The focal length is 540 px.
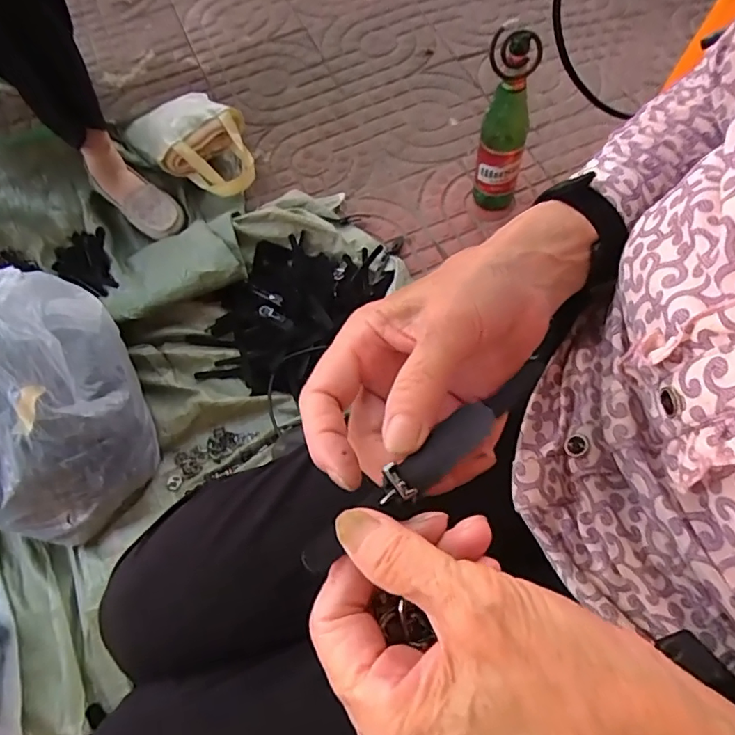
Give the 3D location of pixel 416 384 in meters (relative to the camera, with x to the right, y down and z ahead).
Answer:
(0.020, 0.007, 0.217)

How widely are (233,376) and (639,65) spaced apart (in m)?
1.03

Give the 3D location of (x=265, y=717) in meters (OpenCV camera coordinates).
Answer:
(-0.049, 0.168, 0.257)

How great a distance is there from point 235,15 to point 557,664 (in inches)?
52.05

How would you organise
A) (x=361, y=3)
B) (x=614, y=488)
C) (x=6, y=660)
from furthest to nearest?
(x=361, y=3), (x=6, y=660), (x=614, y=488)

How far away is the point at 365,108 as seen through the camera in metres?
1.05

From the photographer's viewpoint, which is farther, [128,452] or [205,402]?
[205,402]

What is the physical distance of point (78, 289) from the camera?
685 mm

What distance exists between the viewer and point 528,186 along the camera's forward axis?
37.43 inches

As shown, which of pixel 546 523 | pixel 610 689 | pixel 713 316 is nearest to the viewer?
pixel 610 689

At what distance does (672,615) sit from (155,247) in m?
0.84

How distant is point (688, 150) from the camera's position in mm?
308

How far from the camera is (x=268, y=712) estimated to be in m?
0.26

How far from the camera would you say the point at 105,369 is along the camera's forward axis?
0.66 m

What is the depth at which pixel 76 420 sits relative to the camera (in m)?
0.61

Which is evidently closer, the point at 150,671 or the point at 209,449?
the point at 150,671

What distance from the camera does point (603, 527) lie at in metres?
0.27

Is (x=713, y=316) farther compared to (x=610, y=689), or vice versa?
(x=713, y=316)

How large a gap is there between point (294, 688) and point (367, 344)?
17.5 cm

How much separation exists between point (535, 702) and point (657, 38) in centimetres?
138.6

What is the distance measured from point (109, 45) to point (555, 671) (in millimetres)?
1314

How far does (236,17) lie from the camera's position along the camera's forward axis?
112.8 centimetres

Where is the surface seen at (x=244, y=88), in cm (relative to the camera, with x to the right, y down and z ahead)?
(-24.3, -55.4, 106.1)
